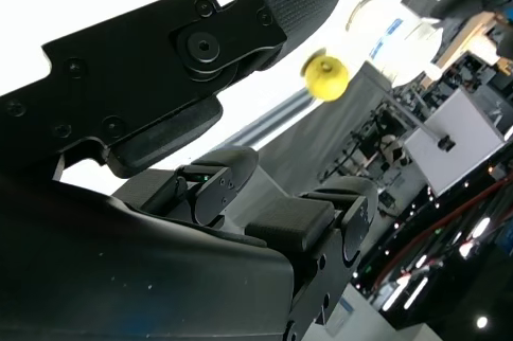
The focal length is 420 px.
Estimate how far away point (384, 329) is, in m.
3.184
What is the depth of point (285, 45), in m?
0.097
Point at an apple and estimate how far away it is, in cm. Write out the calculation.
Position in the image: (326, 75)
Edges: (309, 93), (341, 62)
Apparent size = √((341 − 309)² + (93 − 62)²) = 45 px
Actual size ≈ 5.5 cm
Depth = focal length × actual size ÷ apparent size = 420 × 5.5 ÷ 45 = 51.3 cm
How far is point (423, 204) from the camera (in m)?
5.650
